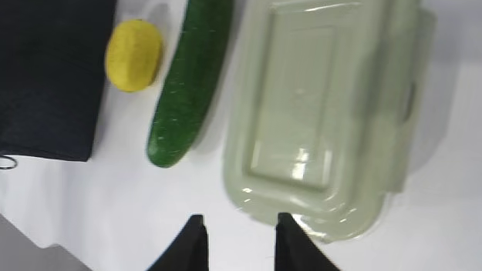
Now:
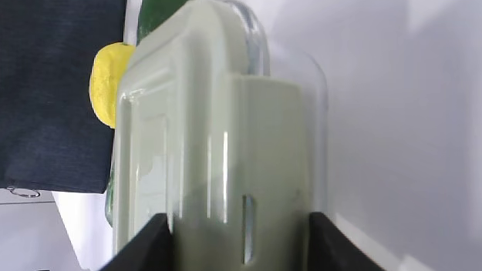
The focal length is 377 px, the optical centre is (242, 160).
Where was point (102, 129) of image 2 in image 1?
[95, 99]
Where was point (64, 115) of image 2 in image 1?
[63, 83]
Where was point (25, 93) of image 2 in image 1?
[29, 59]
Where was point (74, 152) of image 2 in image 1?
[69, 119]
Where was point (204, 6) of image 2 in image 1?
out of view
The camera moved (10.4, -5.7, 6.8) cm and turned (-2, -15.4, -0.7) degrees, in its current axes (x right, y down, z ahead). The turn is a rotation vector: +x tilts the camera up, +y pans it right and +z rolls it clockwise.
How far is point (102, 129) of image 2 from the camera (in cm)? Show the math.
Match in image 1: (95, 99)
Lens distortion: small
With the camera's turn undone = (95, 99) rotated by (2, 15.4, 0.7) degrees = (203, 89)
Parallax in x = 203 − 102 = 101 px
Pixels from centre = 203 − 242 = -39 px
Depth = (focal length × move right − pixels from centre × move ahead) / parallax = (377 × 10.4 − (-39) × 6.8) / 101 = (3920.8 − (-265.2)) / 101 = 4186 / 101 = 41.4 cm
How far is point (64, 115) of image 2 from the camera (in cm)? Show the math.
Match in image 1: (63, 83)
Lens distortion: small
With the camera's turn undone = (63, 83) rotated by (2, 15.4, 0.7) degrees = (176, 75)
Parallax in x = 176 − 64 = 112 px
Pixels from centre = 176 − 242 = -66 px
Depth = (focal length × move right − pixels from centre × move ahead) / parallax = (377 × 10.4 − (-66) × 6.8) / 112 = (3920.8 − (-448.8)) / 112 = 4369.6 / 112 = 39.0 cm
